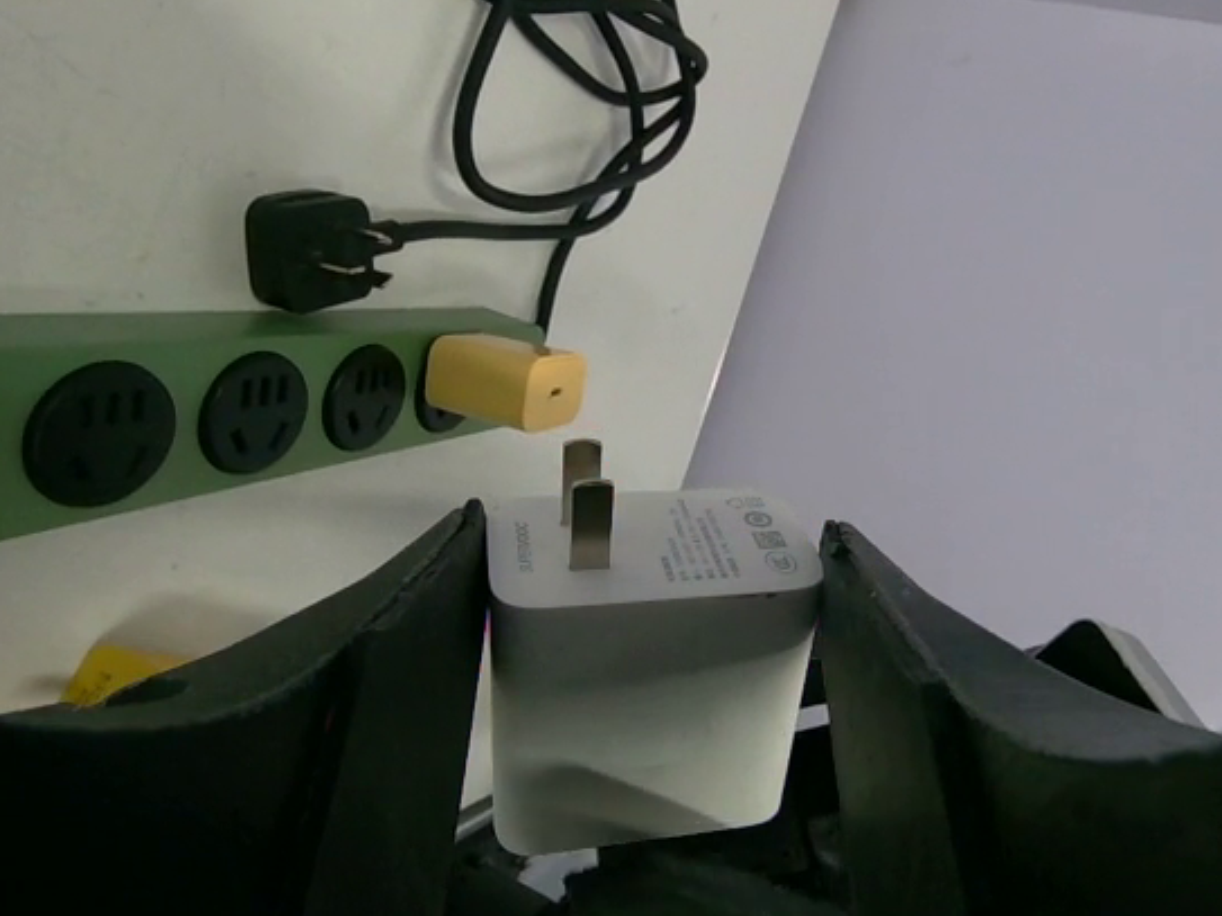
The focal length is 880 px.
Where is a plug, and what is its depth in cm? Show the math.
Position in the image: (311, 239)
Edges: (315, 191), (330, 305)
Size in the image = sqrt((330 - 315)**2 + (305 - 191)**2) = 115 px
True size ~ 3.5 cm
Distance = focal length * true size / size in the image = 880 * 3.5 / 115 = 26.8 cm
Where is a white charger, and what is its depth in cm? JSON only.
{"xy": [651, 622], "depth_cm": 13.4}
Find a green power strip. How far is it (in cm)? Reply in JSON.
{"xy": [111, 412], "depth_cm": 21.0}
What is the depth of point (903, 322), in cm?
75.7
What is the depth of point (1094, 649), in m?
0.241
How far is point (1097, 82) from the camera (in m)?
0.730
